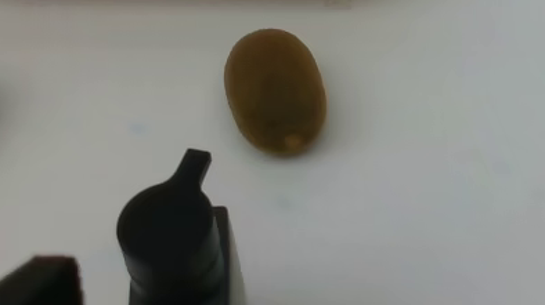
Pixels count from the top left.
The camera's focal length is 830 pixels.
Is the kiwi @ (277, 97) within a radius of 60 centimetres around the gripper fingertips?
Yes.
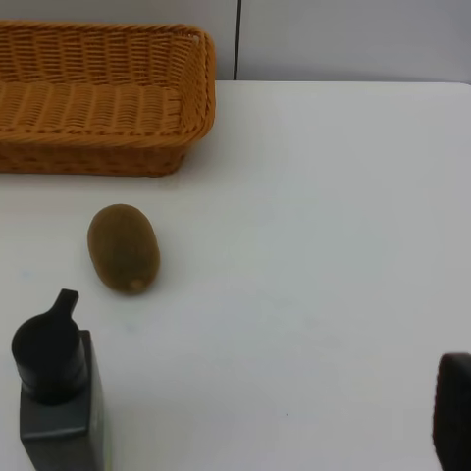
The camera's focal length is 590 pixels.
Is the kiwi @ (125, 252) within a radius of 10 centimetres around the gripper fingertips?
No.
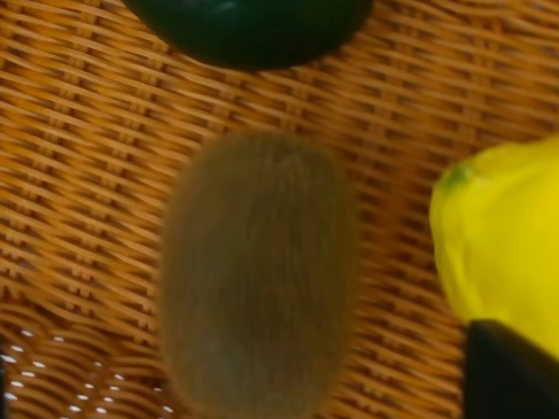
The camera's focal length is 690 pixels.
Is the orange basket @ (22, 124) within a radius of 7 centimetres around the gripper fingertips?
No.
